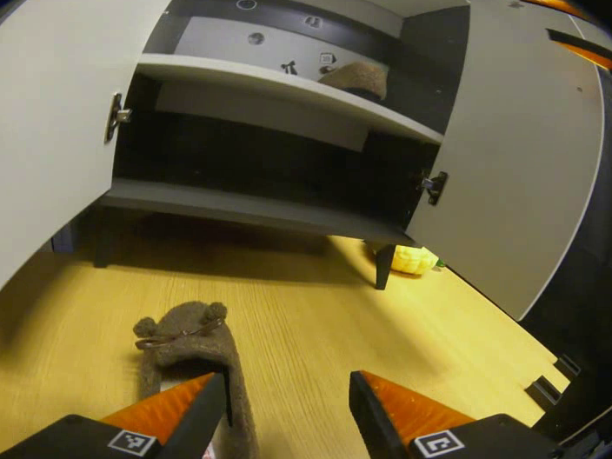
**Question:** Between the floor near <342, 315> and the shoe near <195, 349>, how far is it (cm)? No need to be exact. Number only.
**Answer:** 26

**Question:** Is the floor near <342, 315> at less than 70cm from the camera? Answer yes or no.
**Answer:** Yes.

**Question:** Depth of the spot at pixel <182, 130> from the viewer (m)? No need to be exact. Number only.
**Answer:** 0.53

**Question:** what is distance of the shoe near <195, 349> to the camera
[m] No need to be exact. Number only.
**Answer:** 0.18

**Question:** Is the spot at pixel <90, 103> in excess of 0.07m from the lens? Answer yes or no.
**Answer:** Yes.

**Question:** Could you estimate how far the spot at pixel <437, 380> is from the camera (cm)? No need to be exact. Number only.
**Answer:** 30

